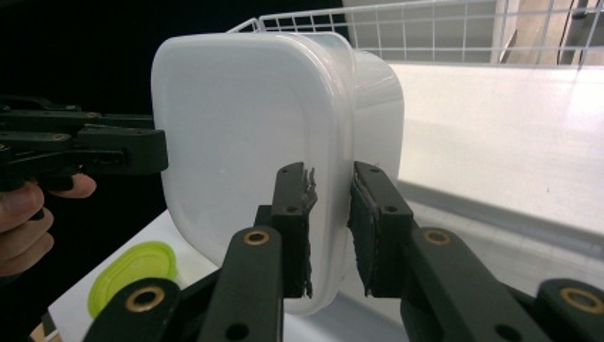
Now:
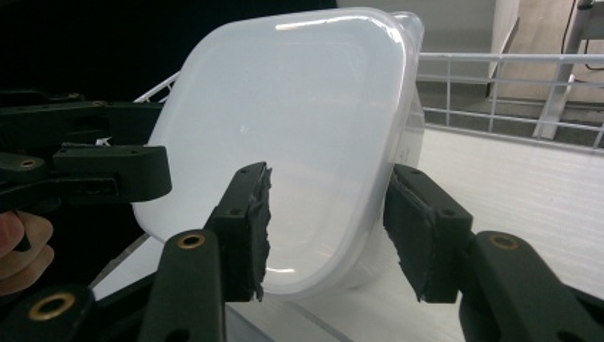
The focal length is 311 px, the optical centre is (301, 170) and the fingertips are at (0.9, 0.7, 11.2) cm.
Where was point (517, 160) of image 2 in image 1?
[514, 86]
